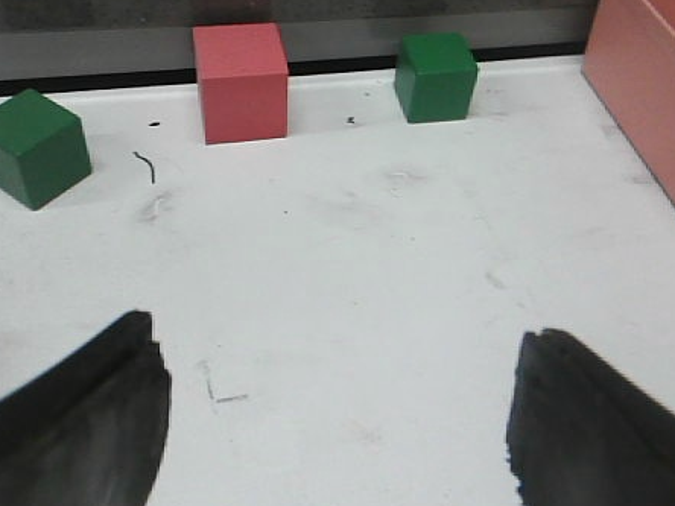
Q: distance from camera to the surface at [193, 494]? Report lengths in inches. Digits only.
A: 14.8
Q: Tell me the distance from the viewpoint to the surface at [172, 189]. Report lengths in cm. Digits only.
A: 50.5
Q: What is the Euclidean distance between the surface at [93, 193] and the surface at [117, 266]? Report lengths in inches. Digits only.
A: 2.6
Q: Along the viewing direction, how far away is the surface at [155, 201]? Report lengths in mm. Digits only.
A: 497
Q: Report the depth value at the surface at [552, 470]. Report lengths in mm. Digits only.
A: 102
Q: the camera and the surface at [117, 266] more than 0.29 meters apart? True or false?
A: True
